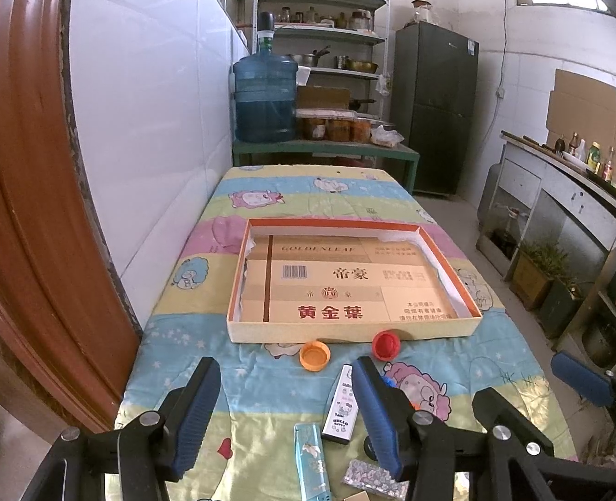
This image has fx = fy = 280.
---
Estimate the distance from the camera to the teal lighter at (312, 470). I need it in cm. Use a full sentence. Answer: The camera sees the teal lighter at (312, 470) at a depth of 17.0 centimetres.
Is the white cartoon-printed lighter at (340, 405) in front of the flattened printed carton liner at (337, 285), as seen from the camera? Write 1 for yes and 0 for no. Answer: 1
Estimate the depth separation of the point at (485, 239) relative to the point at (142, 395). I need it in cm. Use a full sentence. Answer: The front-to-back separation from the point at (142, 395) back to the point at (485, 239) is 126.9 centimetres.
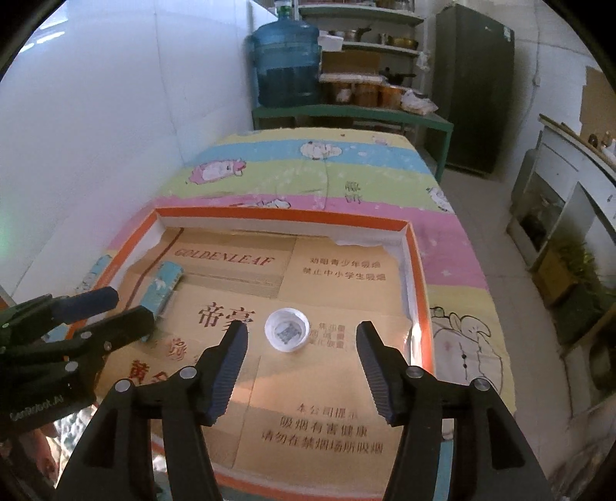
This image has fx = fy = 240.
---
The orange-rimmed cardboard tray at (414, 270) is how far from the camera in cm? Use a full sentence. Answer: The camera is separated from the orange-rimmed cardboard tray at (414, 270) by 18.2 centimetres.
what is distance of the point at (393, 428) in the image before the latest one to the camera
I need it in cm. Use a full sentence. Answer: The point at (393, 428) in the image before the latest one has a depth from the camera of 6.8 centimetres.
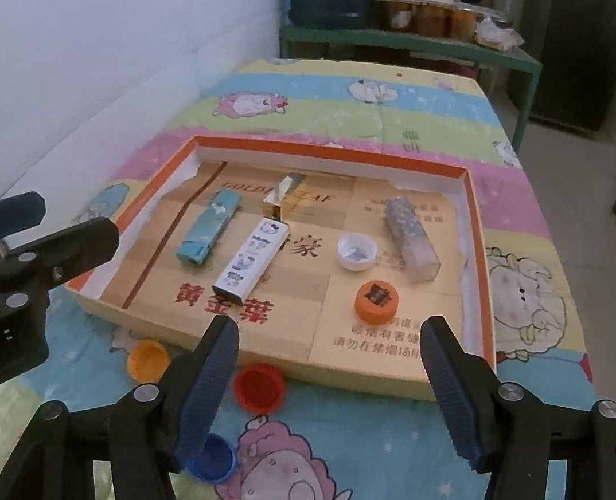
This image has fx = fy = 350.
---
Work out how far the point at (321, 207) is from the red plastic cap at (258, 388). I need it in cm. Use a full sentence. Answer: Taking depth into account, the point at (321, 207) and the red plastic cap at (258, 388) are 17.9 centimetres apart.
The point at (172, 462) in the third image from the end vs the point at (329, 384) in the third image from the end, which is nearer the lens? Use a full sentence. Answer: Checking the point at (172, 462) in the third image from the end against the point at (329, 384) in the third image from the end, the one with less depth is the point at (172, 462) in the third image from the end.
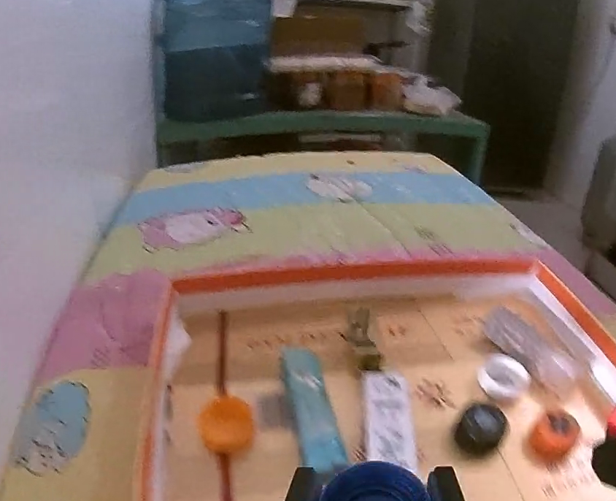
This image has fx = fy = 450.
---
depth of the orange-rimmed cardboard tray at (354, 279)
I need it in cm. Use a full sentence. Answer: The camera sees the orange-rimmed cardboard tray at (354, 279) at a depth of 33.3 centimetres.
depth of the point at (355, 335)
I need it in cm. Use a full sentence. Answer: In camera coordinates, the point at (355, 335) has a depth of 26.8 centimetres.
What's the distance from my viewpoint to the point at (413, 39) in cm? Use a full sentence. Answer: From where the picture was taken, the point at (413, 39) is about 194.4 centimetres away.
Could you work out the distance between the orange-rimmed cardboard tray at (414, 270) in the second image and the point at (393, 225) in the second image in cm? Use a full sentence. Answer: The point at (393, 225) in the second image lies at a distance from the orange-rimmed cardboard tray at (414, 270) in the second image of about 5.3 centimetres.
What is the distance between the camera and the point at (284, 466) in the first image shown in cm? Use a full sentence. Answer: The distance between the camera and the point at (284, 466) in the first image shown comes out to 17.7 centimetres.
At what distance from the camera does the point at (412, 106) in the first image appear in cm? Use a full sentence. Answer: The scene depth at the point at (412, 106) in the first image is 182.6 centimetres.
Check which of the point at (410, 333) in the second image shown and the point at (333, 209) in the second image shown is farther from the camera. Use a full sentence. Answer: Between the point at (410, 333) in the second image shown and the point at (333, 209) in the second image shown, the one lying at greater depth is the point at (333, 209) in the second image shown.
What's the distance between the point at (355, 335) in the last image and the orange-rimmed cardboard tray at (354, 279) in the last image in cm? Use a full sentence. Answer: In the real scene, the point at (355, 335) in the last image and the orange-rimmed cardboard tray at (354, 279) in the last image are separated by 7.2 centimetres, point to point.
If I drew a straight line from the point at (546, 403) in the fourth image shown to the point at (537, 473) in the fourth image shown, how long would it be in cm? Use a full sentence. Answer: The straight-line distance between the point at (546, 403) in the fourth image shown and the point at (537, 473) in the fourth image shown is 5.7 centimetres.
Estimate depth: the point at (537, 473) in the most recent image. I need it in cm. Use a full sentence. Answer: Measured from the camera, the point at (537, 473) in the most recent image is 19.4 centimetres away.
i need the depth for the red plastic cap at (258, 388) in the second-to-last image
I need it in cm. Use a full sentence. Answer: From where the picture was taken, the red plastic cap at (258, 388) in the second-to-last image is about 19.7 centimetres away.
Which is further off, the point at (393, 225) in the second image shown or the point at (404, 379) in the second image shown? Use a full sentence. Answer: Measured from the camera, the farther of the point at (393, 225) in the second image shown and the point at (404, 379) in the second image shown is the point at (393, 225) in the second image shown.
